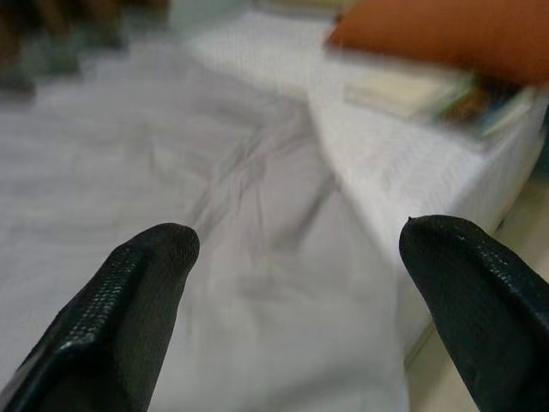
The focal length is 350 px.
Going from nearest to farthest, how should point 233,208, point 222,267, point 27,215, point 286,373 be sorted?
1. point 286,373
2. point 222,267
3. point 233,208
4. point 27,215

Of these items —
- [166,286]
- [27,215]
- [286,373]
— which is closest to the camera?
[166,286]

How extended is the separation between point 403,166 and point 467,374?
0.47m

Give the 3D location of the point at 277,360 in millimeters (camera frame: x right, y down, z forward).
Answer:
(0, 121, 269)

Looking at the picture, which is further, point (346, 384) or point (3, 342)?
point (3, 342)

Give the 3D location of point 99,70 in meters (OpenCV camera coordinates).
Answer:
(-0.428, -0.324, 0.834)

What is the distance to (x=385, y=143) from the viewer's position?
21.90 inches

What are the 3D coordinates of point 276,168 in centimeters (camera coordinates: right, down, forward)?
(-0.1, -4.6, 44.4)

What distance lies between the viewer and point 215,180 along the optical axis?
0.44m

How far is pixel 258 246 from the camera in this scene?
1.108 ft

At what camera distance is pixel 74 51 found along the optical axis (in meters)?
0.87

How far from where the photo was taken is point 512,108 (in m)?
0.59

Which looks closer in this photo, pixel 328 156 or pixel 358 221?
pixel 358 221

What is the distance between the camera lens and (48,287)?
1.291 ft

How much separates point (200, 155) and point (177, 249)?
1.495 feet

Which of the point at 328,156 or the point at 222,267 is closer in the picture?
the point at 222,267

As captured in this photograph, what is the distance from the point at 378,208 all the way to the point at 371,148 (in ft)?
0.43

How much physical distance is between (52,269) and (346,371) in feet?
1.16

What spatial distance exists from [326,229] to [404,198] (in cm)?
15.9

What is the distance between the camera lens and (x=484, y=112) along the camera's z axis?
585 mm

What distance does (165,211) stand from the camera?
1.536 feet

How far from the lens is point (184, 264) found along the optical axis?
100 mm

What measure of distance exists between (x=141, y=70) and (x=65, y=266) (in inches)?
22.20
